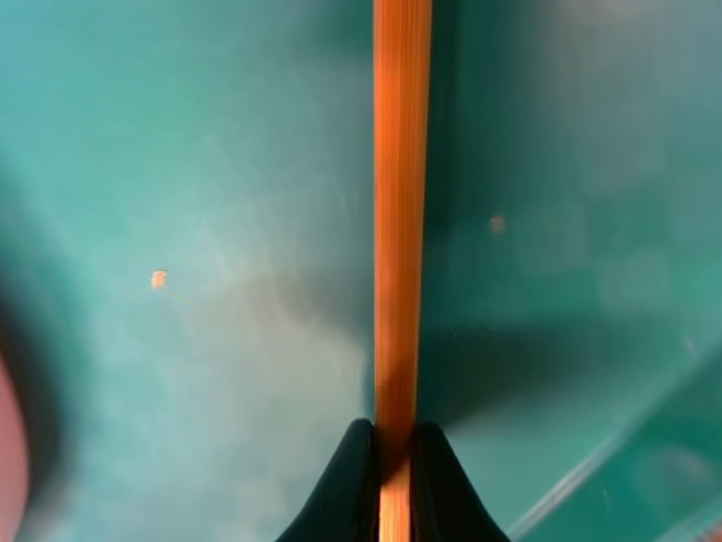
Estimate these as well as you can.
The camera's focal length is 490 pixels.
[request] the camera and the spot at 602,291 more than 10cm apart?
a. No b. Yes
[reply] a
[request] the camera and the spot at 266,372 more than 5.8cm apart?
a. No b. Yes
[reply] b
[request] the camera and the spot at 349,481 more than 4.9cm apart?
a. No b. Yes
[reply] b
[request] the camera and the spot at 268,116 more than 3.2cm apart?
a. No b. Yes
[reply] b
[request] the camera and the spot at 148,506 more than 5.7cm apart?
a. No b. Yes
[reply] b
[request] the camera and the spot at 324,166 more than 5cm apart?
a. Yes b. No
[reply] a
